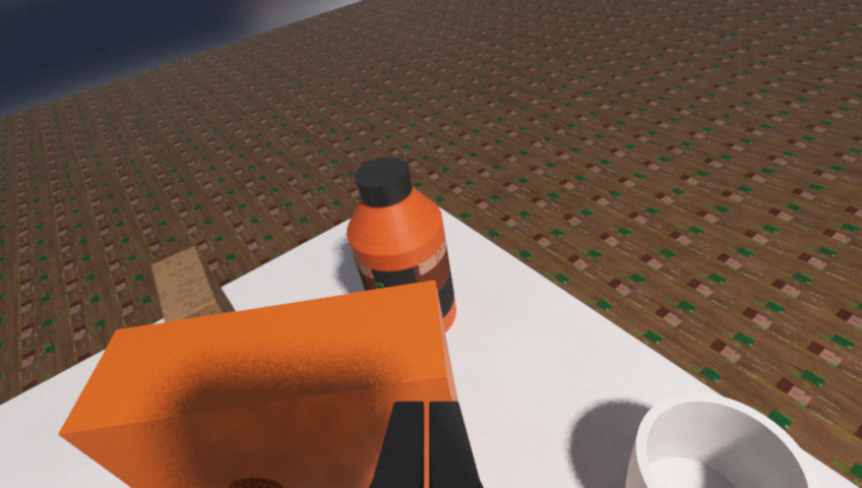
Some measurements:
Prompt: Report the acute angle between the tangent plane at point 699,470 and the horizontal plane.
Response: Around 0°.

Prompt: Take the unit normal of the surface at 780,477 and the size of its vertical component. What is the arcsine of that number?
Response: Around 1°.

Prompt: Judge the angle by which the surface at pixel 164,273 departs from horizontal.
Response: Around 0°.

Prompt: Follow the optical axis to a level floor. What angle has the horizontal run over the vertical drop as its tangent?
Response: Around 50°.

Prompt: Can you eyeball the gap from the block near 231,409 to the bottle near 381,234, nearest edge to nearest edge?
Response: Around 0.057 metres.

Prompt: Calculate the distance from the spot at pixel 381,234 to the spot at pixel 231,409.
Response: Around 0.121 metres.

